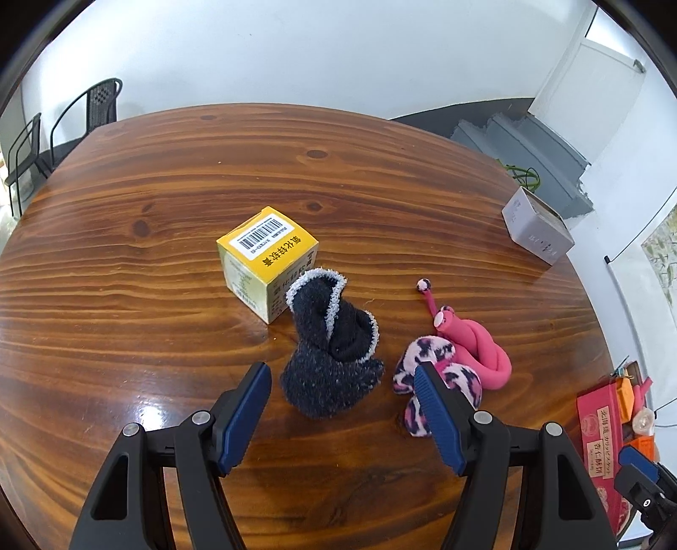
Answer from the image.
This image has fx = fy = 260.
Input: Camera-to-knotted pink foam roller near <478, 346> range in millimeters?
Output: 180 millimetres
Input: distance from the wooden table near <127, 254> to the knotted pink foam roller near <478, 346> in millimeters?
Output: 304 millimetres
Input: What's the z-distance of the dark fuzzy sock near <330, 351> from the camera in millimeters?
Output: 122 millimetres
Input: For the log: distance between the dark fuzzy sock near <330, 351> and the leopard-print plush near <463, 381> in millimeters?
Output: 83 millimetres
